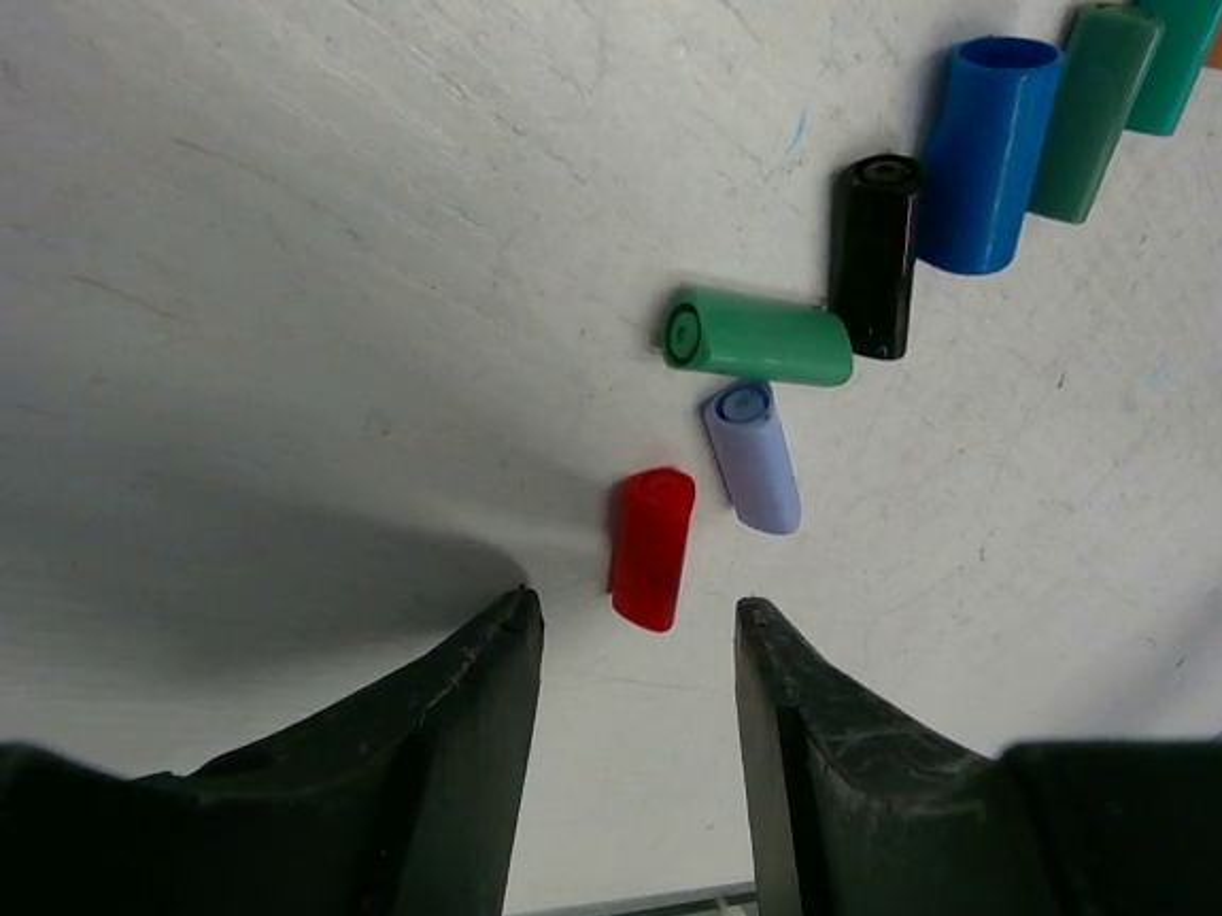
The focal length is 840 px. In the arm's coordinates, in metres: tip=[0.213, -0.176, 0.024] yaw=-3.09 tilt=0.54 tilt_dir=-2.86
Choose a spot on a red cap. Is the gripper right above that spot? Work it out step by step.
Red cap: pixel (659, 498)
Going straight down, the gripper lands at: (617, 587)
Error right in the image ≈ 0.008 m
Error up in the image ≈ 0.020 m
Image right, in the arm's axes = (cos(yaw), sin(yaw)) = (cos(-3.09), sin(-3.09)) = (-0.999, -0.052)
Image up, in the arm's axes = (-sin(yaw), cos(yaw)) = (0.052, -0.999)
Move = error right * image right + error up * image up = 0.008 * (-0.999, -0.052) + 0.020 * (0.052, -0.999) = (-0.007, -0.020) m
New position = tip + move = (0.213, -0.176) + (-0.007, -0.020) = (0.206, -0.196) m
Length of the move = sqrt((-0.007)^2 + (-0.020)^2) = 0.021 m
Lined up (within 0.02 m)? 0.021 >= 0.02, so no
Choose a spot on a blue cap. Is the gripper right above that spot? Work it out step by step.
Blue cap: pixel (744, 426)
Going straight down, the gripper lands at: (617, 587)
Error right in the image ≈ 0.022 m
Error up in the image ≈ 0.032 m
Image right, in the arm's axes = (cos(yaw), sin(yaw)) = (cos(-3.09), sin(-3.09)) = (-0.999, -0.052)
Image up, in the arm's axes = (-sin(yaw), cos(yaw)) = (0.052, -0.999)
Move = error right * image right + error up * image up = 0.022 * (-0.999, -0.052) + 0.032 * (0.052, -0.999) = (-0.020, -0.033) m
New position = tip + move = (0.213, -0.176) + (-0.020, -0.033) = (0.193, -0.209) m
Length of the move = sqrt((-0.020)^2 + (-0.033)^2) = 0.039 m
Lined up (within 0.02 m)? 0.039 >= 0.02, so no
